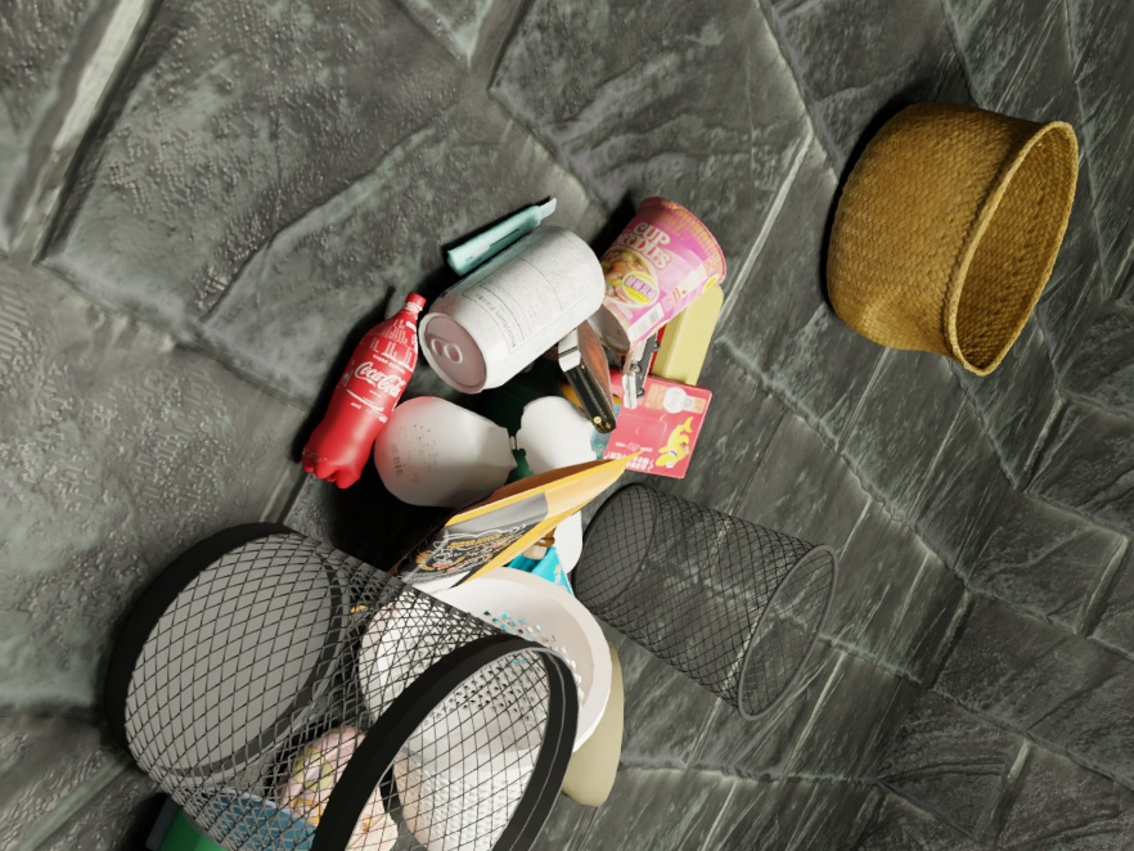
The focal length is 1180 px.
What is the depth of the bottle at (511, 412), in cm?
95.6
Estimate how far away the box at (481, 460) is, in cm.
86.8
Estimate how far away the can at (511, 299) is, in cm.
87.4
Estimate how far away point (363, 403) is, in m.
0.787
